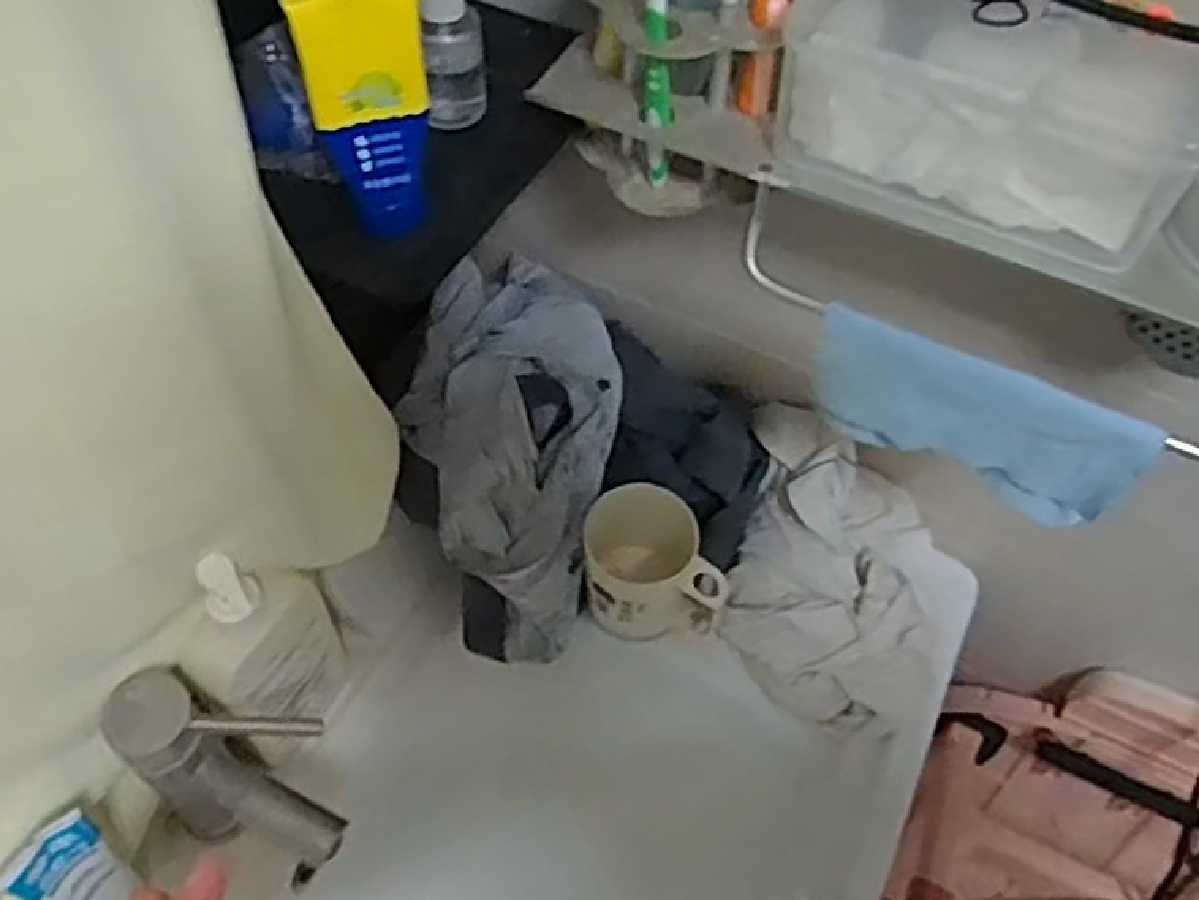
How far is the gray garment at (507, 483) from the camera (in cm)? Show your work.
Opposite edges: (544, 266), (467, 648)
True size ≈ 29.1 cm
Apparent size = sqrt((544 - 467)^2 + (648 - 266)^2) = 390 px
Focal length ≈ 1010 px
Distance = focal length * true size / apparent size = 1010 * 29.1 / 390 = 75.4 cm
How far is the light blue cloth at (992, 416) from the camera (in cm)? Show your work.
Opposite edges: (816, 351), (1137, 483)
True size ≈ 17.3 cm
Apparent size = sqrt((1137 - 816)^2 + (483 - 351)^2) = 347 px
Distance = focal length * true size / apparent size = 1010 * 17.3 / 347 = 50.4 cm
